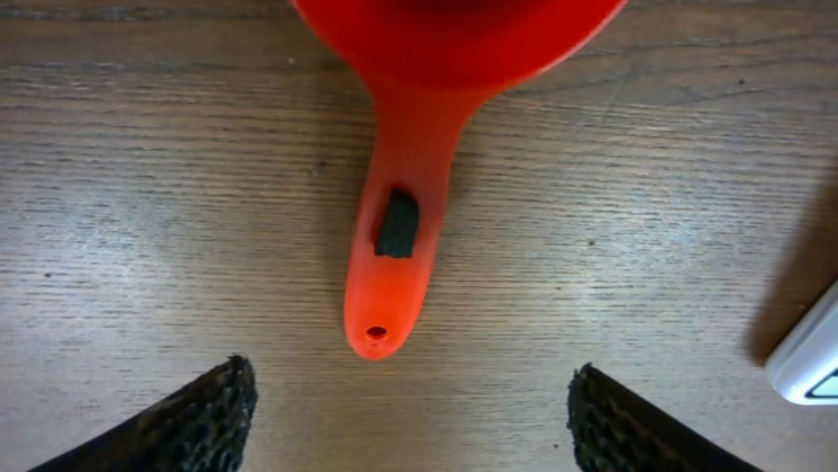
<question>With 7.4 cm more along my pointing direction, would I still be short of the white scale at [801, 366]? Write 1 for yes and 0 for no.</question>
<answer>0</answer>
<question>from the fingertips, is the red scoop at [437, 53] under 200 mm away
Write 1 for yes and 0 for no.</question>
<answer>1</answer>
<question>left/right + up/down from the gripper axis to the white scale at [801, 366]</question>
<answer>To center the white scale at [801, 366] on the tool axis, the gripper moves 12.8 cm to the right and 2.8 cm down.</answer>
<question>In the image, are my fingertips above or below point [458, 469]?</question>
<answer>In the image, the fingertips are above point [458, 469].</answer>
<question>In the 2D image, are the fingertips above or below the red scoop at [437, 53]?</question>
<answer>In the 2D image, the fingertips are below the red scoop at [437, 53].</answer>
